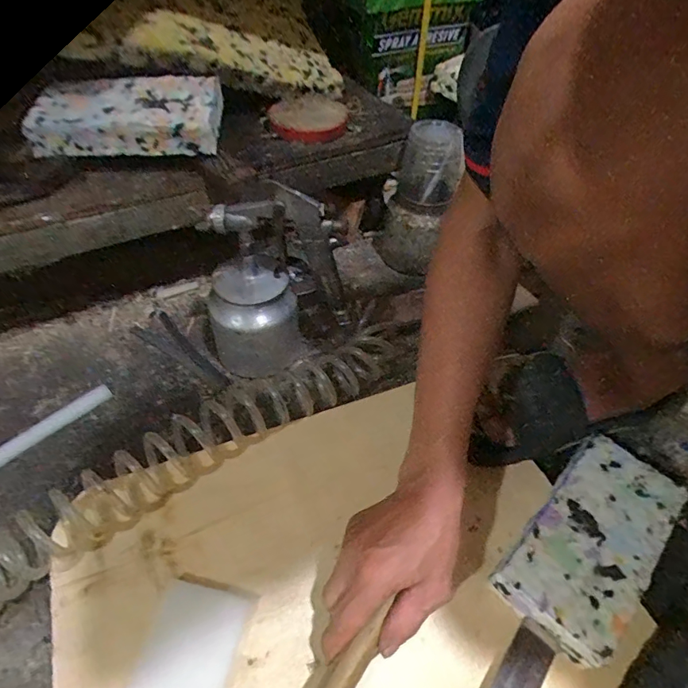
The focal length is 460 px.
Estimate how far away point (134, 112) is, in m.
0.472
